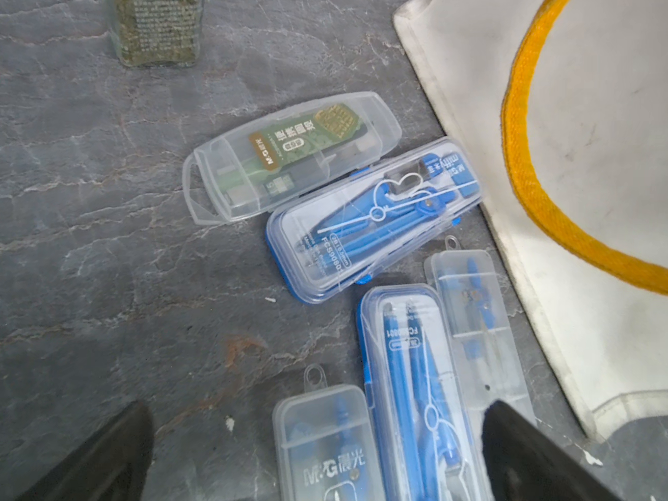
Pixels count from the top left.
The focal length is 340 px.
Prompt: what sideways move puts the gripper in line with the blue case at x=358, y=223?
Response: The horizontal offset in the image from the tool tip to the blue case at x=358, y=223 is 22 millimetres right.

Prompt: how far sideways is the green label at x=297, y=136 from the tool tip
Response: Relative to the jaws, the side-to-side position of the green label at x=297, y=136 is 12 millimetres left.

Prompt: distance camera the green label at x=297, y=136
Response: From the viewpoint of this photo, the green label at x=297, y=136 is 190 millimetres away.

